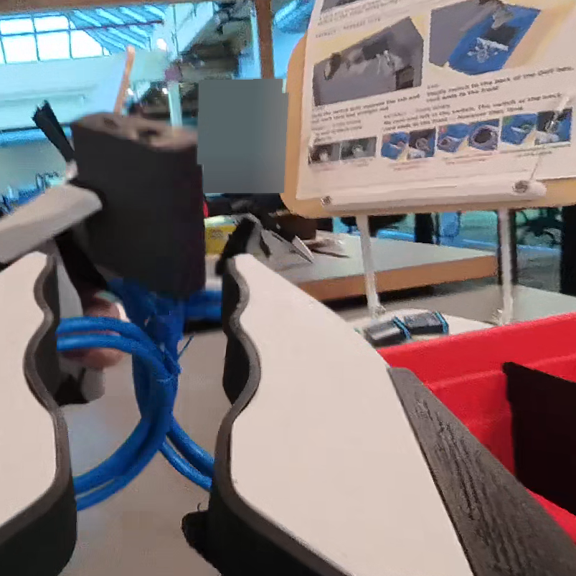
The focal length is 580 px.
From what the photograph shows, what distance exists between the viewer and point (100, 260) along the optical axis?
0.21 metres

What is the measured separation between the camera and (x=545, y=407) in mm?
358

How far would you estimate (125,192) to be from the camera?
7.61 inches

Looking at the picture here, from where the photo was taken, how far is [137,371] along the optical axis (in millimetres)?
219

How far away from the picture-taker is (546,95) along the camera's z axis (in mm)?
616

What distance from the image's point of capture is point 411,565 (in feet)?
0.23

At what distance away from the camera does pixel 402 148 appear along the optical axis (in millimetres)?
673

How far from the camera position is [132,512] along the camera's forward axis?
363 millimetres
